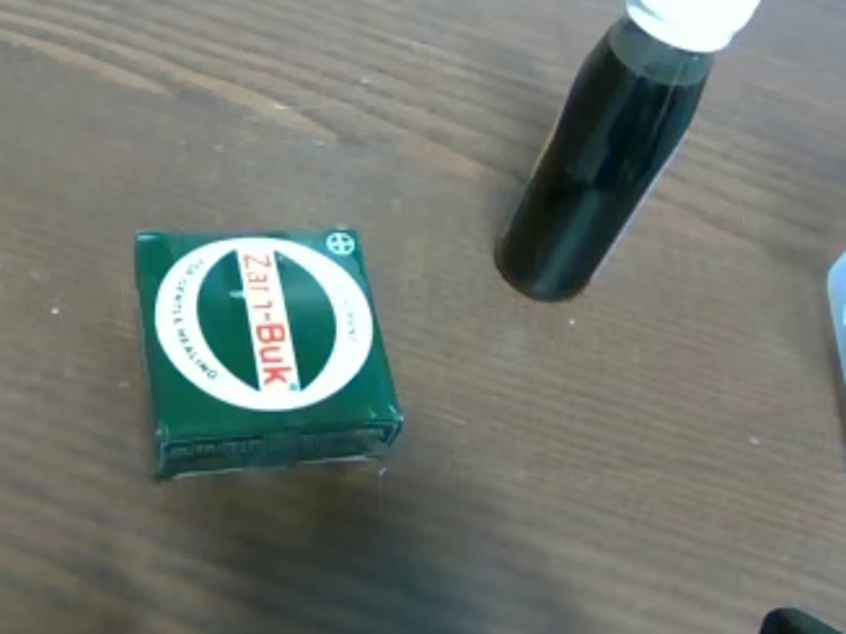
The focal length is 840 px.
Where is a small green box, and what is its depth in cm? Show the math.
Position in the image: (270, 384)
Edge pixels: (147, 355), (379, 333)
Apparent size = sqrt((379 - 147)^2 + (355 - 333)^2) = 233 px
Real size ≈ 5.9 cm
Depth = focal length * real size / apparent size = 840 * 5.9 / 233 = 21.3 cm
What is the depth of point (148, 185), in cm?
27.2
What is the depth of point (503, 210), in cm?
29.4
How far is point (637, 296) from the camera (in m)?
0.281
